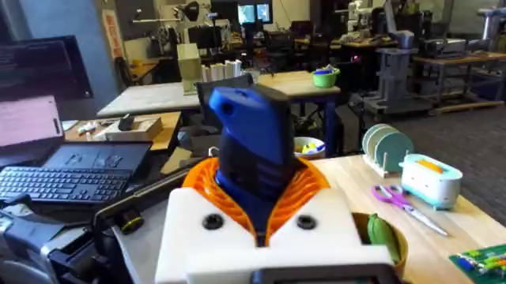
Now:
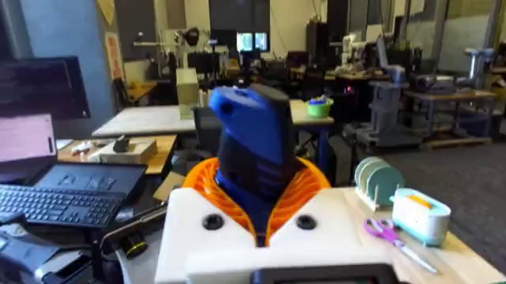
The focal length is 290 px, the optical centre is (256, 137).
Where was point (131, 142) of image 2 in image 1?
[136, 120]
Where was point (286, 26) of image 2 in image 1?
out of view
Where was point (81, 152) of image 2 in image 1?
[87, 132]
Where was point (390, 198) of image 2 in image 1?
[400, 164]
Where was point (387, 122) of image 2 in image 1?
[396, 90]
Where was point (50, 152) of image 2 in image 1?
[57, 133]
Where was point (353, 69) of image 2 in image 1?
[360, 36]
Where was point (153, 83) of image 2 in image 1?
[155, 60]
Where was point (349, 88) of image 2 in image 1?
[355, 57]
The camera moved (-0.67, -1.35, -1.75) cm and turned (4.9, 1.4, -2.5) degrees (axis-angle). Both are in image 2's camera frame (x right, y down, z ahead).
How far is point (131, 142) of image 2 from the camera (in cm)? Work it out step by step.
In image 1: (136, 120)
Lens distortion: small
Without the rotation = (136, 120) rotated by (-4.9, -1.4, 2.5) degrees = (128, 139)
Parallax in x = 128 - 131 = -3 px, too small to triangulate
Depth ~ 150.8 cm
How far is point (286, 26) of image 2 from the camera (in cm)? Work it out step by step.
In image 1: out of view, so can't triangulate
Depth ~ 538.2 cm
